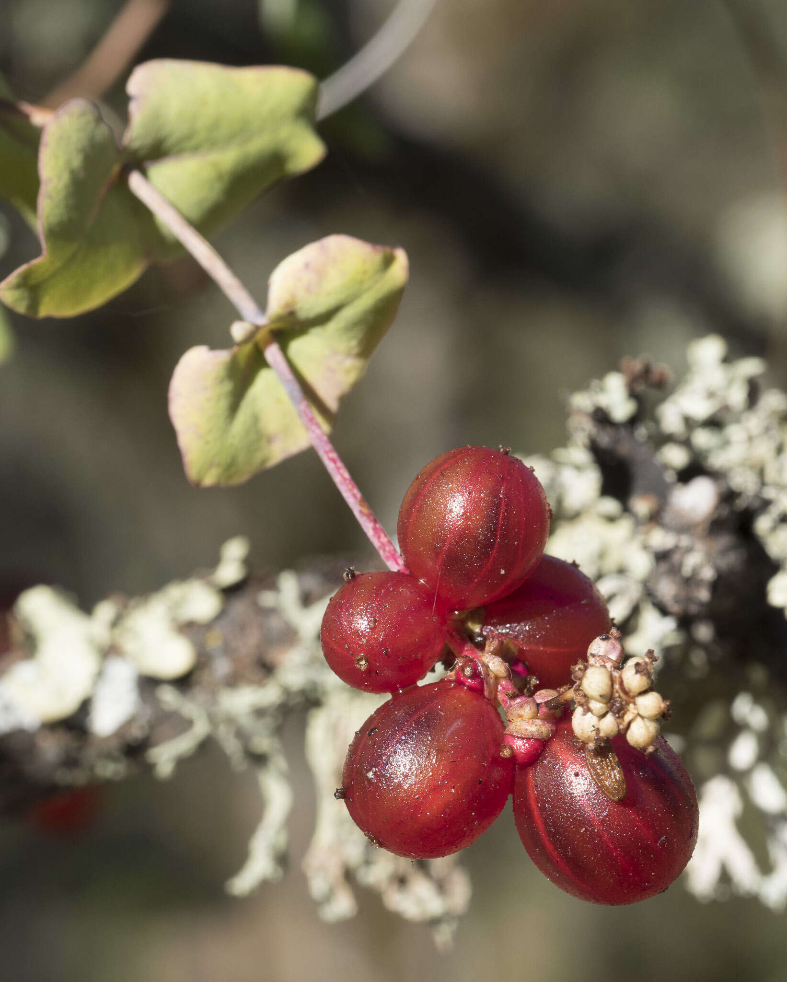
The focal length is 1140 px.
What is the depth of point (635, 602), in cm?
8.5
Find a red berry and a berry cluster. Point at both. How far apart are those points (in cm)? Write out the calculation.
Red berry: at (605, 825), depth ≈ 4.9 cm
Berry cluster: at (505, 667), depth ≈ 5.2 cm
Difference across the image ≈ 0.7 cm
Depth difference = 5.2 - 4.9 = 0.3 cm
Distance = √(difference across the image² + depth difference²) = √(0.7² + 0.3²) = 0.8 cm
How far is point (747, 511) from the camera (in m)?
0.082
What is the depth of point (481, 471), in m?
0.054
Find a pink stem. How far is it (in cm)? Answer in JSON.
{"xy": [272, 358], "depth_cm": 6.6}
